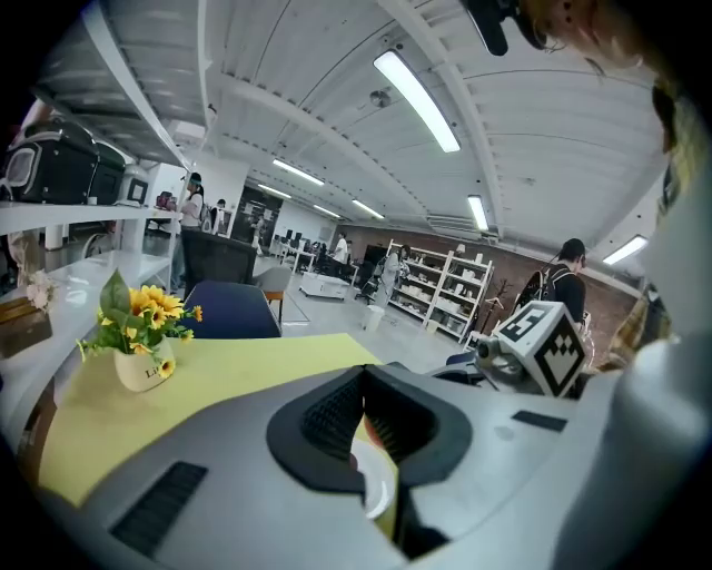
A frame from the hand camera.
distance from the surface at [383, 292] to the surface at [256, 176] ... 17.2 ft
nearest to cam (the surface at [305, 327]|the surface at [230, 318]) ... the surface at [230, 318]
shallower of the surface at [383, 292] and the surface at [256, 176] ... the surface at [383, 292]
